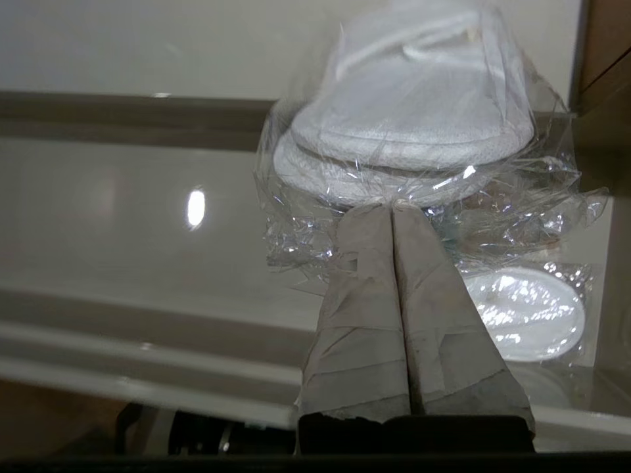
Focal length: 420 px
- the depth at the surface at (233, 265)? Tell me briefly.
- Looks like 24.8 inches.
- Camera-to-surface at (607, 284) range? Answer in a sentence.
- That's 19.3 inches.
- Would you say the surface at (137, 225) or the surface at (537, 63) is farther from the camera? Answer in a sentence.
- The surface at (137, 225) is more distant.
